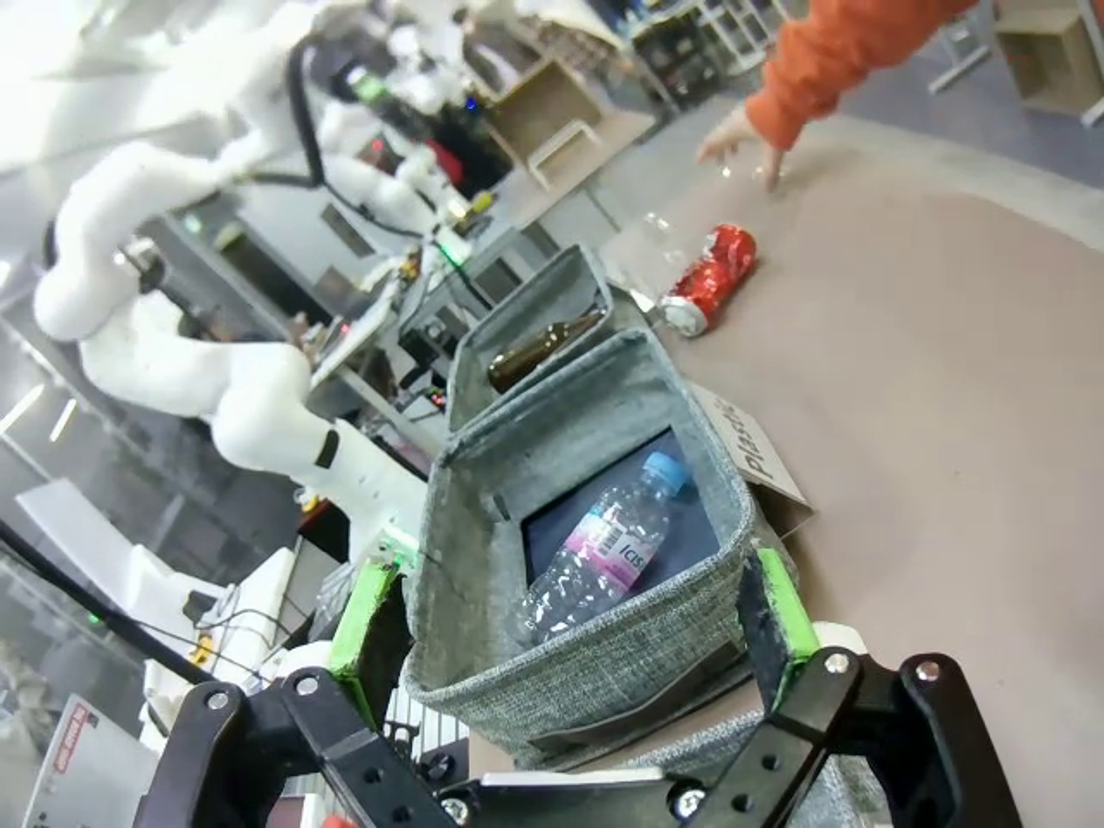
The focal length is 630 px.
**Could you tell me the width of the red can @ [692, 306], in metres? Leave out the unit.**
0.048

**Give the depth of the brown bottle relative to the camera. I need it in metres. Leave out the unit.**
0.763

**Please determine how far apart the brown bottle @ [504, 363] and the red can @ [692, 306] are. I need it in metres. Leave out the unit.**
0.272

